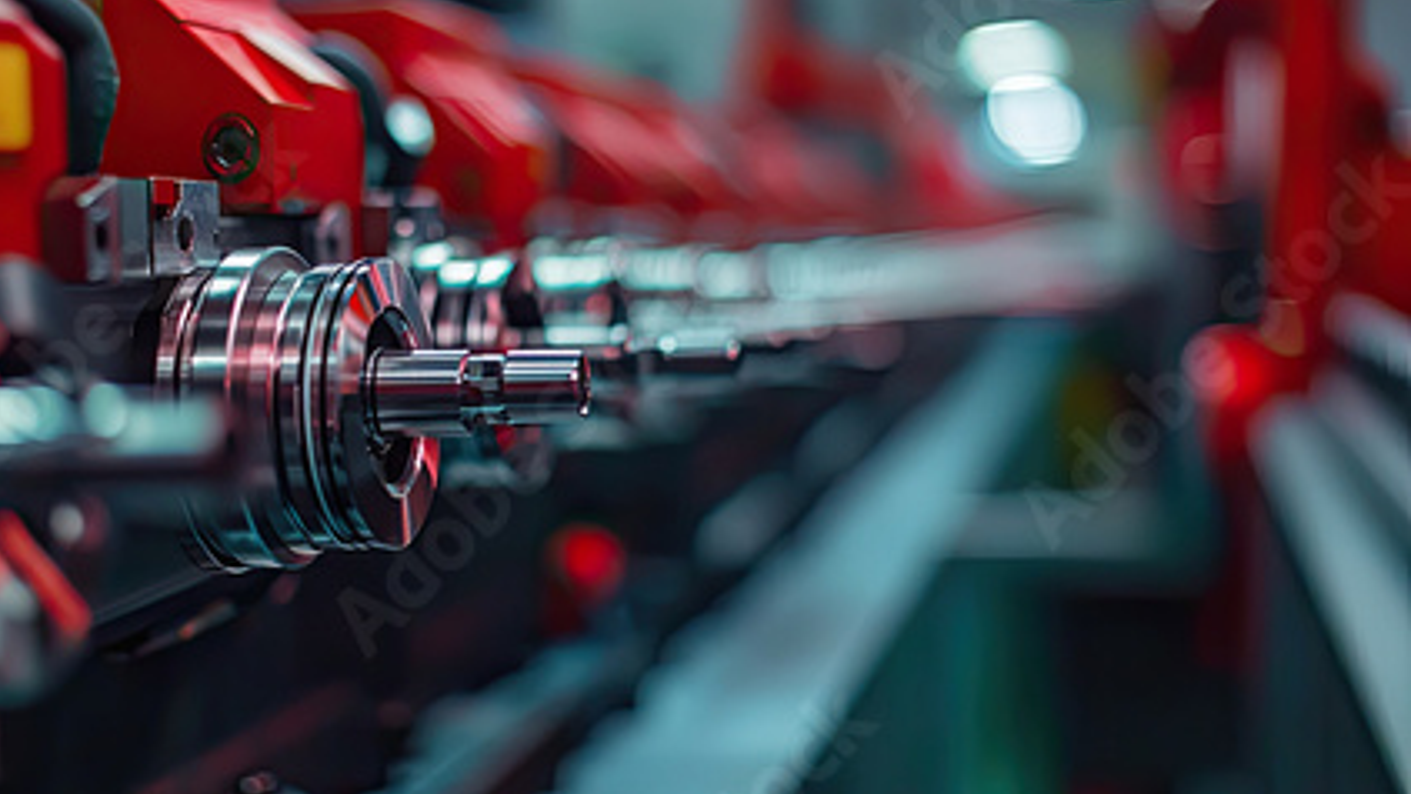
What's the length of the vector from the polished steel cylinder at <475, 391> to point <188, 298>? approximately 0.14 m
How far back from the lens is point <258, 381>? approximately 1.18 m
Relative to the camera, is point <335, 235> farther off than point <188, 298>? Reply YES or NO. YES
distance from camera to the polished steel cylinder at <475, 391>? approximately 1.20 m
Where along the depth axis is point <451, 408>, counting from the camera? approximately 1.20 m
